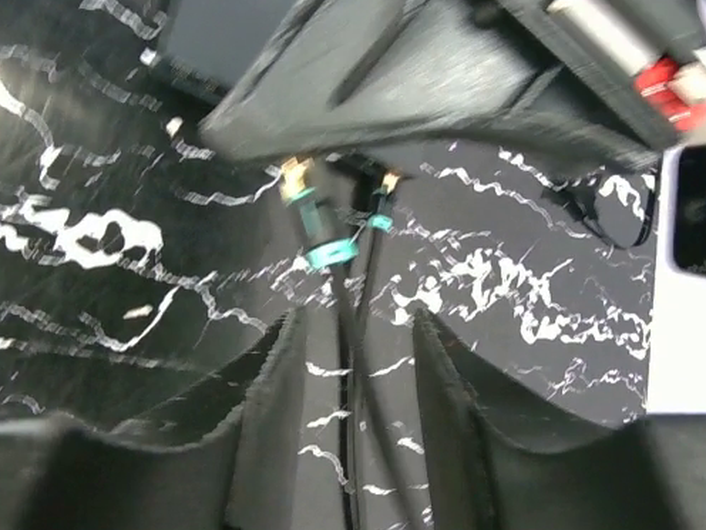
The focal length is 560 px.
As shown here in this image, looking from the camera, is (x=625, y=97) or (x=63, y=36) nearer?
(x=625, y=97)

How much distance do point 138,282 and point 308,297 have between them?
93 mm

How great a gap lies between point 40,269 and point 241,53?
133mm

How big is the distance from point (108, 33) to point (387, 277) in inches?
7.92

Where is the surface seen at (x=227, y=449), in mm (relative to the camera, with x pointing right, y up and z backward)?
(-14, -21, -64)

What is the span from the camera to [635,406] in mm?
535

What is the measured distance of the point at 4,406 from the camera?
228mm

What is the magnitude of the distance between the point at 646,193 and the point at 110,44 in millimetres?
515

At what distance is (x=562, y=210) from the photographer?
46.9 cm

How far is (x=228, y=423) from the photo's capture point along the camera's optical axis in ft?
0.25

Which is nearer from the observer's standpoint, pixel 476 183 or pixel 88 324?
pixel 88 324

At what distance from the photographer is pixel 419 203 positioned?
0.37 metres

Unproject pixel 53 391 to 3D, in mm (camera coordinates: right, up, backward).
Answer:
(-127, -53, -239)

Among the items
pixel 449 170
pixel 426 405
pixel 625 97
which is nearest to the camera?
pixel 426 405

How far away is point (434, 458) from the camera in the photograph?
96mm

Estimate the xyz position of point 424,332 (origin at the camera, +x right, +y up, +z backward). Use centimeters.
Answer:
(1.6, -1.5, -12.6)

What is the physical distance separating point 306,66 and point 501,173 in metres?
0.30

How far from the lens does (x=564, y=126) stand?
14.3 cm

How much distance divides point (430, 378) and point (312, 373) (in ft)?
0.73

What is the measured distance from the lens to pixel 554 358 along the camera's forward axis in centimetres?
45.6

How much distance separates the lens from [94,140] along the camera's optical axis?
0.823 ft

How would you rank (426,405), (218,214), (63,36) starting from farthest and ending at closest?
(218,214)
(63,36)
(426,405)
